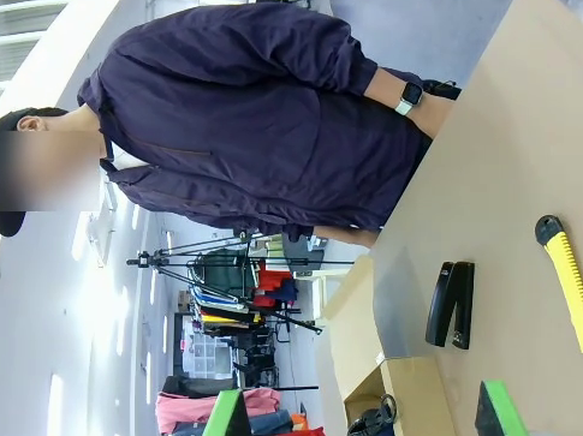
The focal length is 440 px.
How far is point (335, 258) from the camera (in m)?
3.673
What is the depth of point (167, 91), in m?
0.622
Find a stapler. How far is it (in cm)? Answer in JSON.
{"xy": [454, 287], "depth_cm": 55.8}
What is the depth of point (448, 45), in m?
2.067
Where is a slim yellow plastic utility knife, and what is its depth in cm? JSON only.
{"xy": [551, 236], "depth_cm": 41.2}
